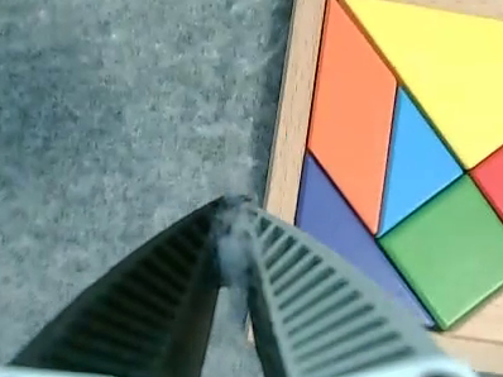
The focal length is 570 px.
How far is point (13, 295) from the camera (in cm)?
18.0
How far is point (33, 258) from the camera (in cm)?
18.1
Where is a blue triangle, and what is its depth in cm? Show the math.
Position in the image: (422, 166)
Edge pixels: (388, 162), (462, 172)
Size in pixels = √((462 − 388)² + (172 − 162)²) = 75 px
True size ≈ 2.4 cm
Depth = focal length × true size / size in pixels = 570 × 2.4 / 75 = 18.2 cm
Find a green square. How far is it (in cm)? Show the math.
Position in the image: (453, 249)
Edge pixels: (422, 207), (487, 297)
Size in pixels = √((487 − 422)² + (297 − 207)²) = 111 px
True size ≈ 3.5 cm
Depth = focal length × true size / size in pixels = 570 × 3.5 / 111 = 18.0 cm
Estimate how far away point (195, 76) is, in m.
0.187
